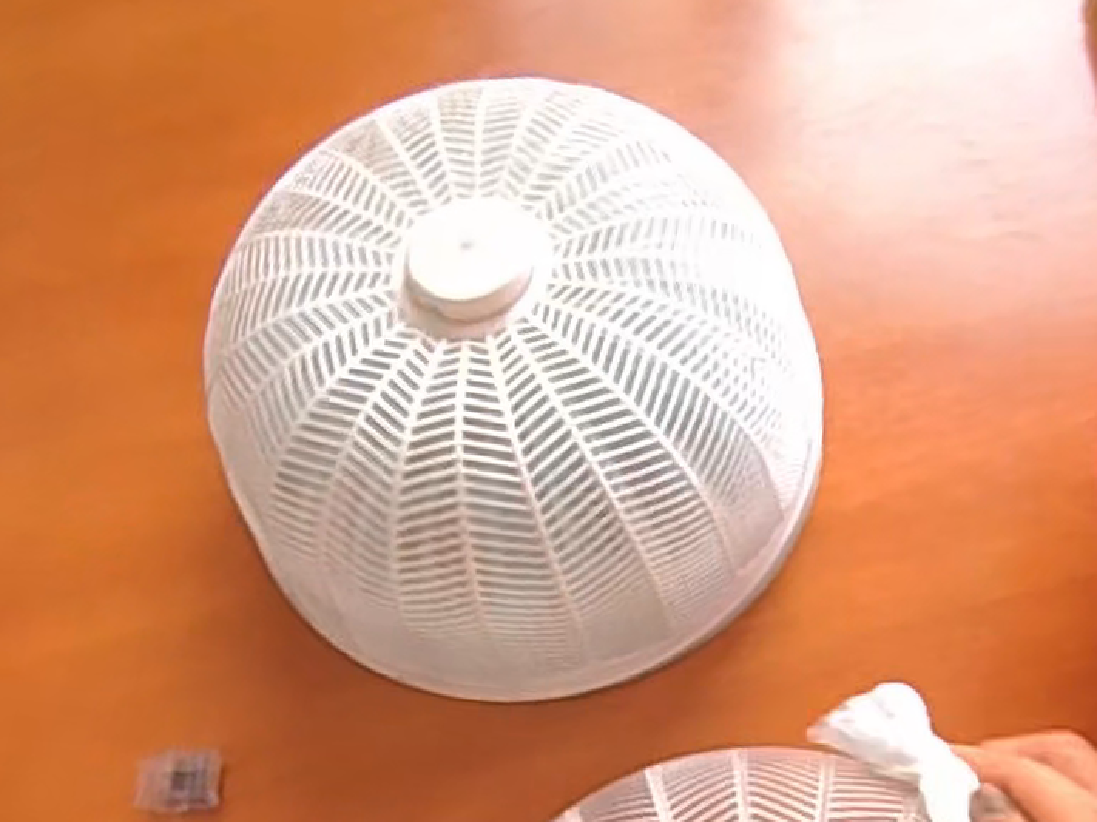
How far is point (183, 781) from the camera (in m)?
0.45
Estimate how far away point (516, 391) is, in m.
0.39
